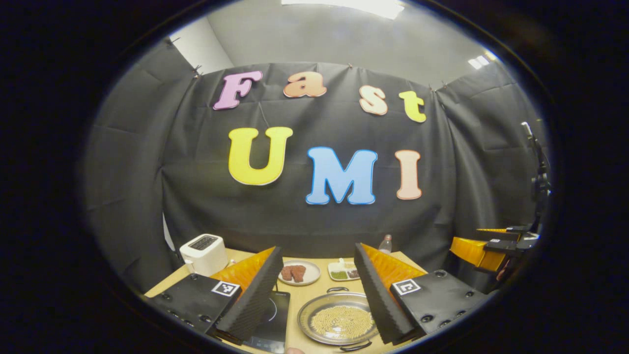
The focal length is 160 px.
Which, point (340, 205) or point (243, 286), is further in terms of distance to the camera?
point (340, 205)

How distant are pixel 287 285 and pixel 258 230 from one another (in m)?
0.375

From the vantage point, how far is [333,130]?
0.777 metres

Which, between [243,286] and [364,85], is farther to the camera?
[364,85]

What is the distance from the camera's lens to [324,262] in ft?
2.402

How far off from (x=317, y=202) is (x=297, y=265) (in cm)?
38.5

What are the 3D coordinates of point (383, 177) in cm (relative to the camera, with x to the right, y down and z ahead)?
(36.3, -2.1, 79.1)

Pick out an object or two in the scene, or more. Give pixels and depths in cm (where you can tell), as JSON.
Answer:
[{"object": "pot", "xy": [339, 319]}, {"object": "black induction cooktop", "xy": [272, 314]}, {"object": "white toaster", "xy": [204, 253], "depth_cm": 44.2}]

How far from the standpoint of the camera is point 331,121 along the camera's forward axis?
775 mm

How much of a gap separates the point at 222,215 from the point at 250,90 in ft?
2.807

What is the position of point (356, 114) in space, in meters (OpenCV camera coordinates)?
(0.226, -0.417, 0.778)

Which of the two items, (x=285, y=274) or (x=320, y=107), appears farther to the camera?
(x=320, y=107)

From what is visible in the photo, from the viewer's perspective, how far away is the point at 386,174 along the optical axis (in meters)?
0.791

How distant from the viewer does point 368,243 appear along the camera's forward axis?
79.1 centimetres

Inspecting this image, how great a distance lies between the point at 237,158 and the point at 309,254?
0.708 metres

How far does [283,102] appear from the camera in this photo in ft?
2.517

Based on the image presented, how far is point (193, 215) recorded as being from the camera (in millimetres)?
727

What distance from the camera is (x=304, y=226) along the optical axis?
2.568 ft
